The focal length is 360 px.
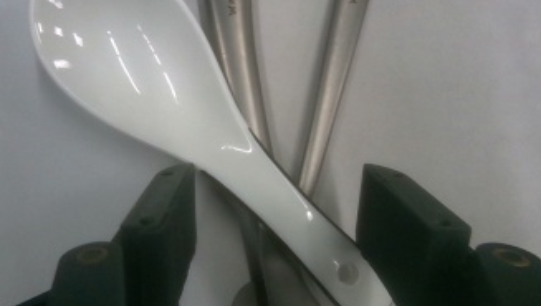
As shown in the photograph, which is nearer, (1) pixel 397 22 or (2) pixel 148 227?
(2) pixel 148 227

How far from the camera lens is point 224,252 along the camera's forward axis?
0.368 feet

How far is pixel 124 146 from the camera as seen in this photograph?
0.363 feet

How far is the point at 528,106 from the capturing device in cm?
13.9

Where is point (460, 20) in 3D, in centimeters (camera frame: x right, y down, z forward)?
(7.0, -4.9, 13.9)

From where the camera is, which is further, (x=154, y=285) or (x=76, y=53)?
(x=76, y=53)

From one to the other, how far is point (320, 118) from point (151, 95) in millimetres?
54

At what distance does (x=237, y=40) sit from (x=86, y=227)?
0.253ft

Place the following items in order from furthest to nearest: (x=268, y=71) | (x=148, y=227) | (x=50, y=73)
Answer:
1. (x=268, y=71)
2. (x=50, y=73)
3. (x=148, y=227)

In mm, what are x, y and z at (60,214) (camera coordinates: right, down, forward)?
(-64, 19, 105)

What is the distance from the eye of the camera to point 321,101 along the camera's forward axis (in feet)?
0.40

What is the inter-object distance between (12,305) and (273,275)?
7.9 cm

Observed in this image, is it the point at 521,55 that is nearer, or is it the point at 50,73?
the point at 50,73

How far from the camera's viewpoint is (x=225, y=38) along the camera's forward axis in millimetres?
120

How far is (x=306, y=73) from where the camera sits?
0.12m

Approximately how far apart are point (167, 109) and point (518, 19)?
13.4cm

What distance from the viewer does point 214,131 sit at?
4.05 inches

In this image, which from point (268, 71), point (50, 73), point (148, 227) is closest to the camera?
point (148, 227)

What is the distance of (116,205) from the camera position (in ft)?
0.35

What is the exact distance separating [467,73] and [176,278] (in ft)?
0.41

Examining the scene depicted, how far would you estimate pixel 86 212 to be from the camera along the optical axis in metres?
0.11

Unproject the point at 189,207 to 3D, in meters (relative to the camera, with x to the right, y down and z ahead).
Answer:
(-0.020, 0.013, 0.085)

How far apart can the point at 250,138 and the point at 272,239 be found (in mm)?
31
